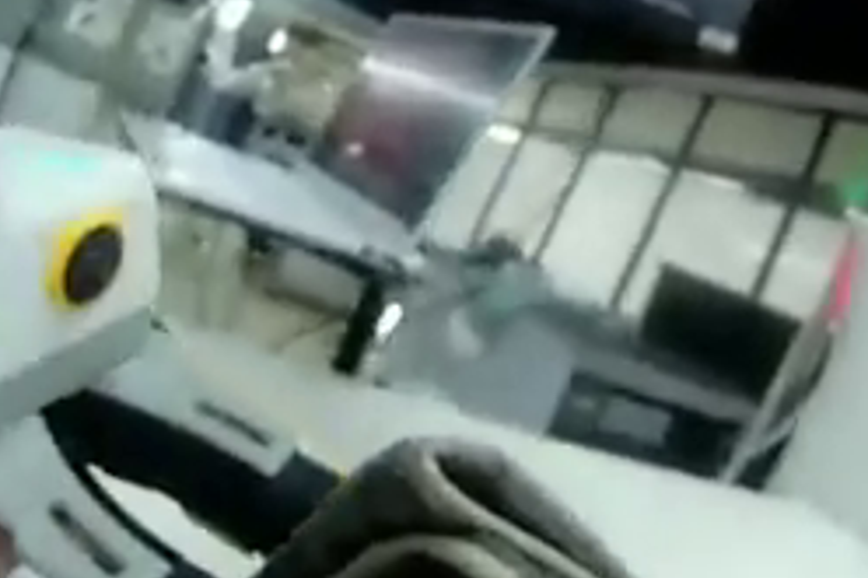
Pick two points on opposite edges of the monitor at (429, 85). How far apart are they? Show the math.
True span ~ 21.9 cm
Edges: (355, 189), (476, 22)
Apparent span = sqrt((476 - 355)**2 + (189 - 22)**2) = 206 px
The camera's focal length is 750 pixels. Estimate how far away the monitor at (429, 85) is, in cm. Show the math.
Depth = focal length * true span / apparent span = 750 * 21.9 / 206 = 79.7 cm
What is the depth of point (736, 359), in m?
3.39
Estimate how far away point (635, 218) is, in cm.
474.6
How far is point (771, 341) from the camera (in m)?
3.29
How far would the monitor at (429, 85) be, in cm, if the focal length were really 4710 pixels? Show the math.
Depth = focal length * true span / apparent span = 4710 * 21.9 / 206 = 500.7 cm
